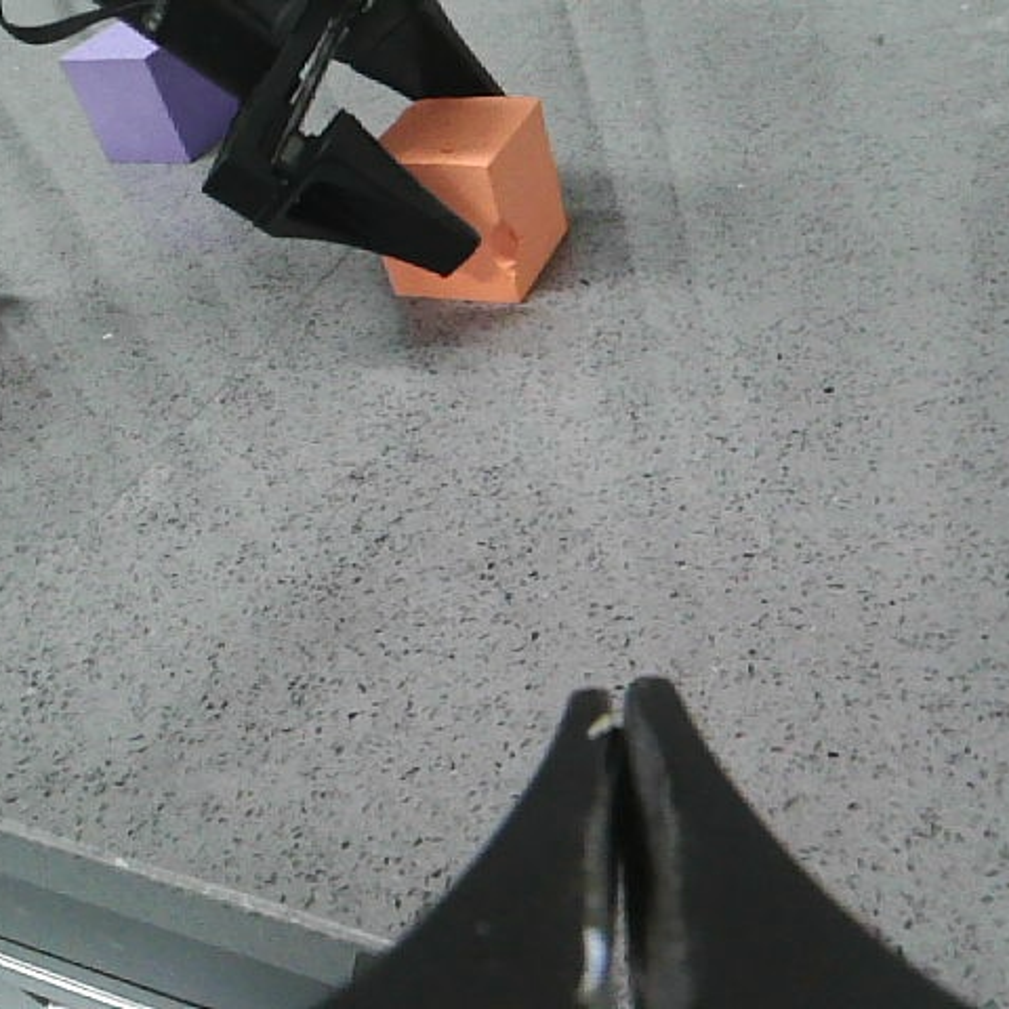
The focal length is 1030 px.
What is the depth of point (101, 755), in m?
0.280
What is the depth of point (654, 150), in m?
0.499
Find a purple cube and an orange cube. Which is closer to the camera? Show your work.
Purple cube: pixel (154, 110), depth ≈ 57.2 cm
Orange cube: pixel (482, 152), depth ≈ 38.7 cm
Comparison: 38.7 < 57.2
Closer: orange cube
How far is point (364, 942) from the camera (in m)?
0.229
